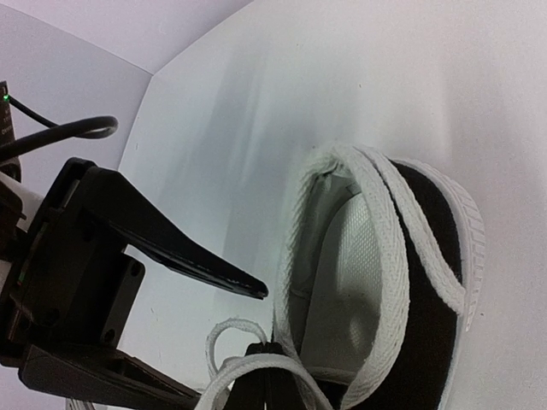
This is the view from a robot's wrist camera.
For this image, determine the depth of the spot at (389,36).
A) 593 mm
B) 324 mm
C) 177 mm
C

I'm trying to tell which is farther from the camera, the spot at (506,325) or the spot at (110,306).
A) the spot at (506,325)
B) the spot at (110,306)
B

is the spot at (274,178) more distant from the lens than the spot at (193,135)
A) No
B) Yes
A

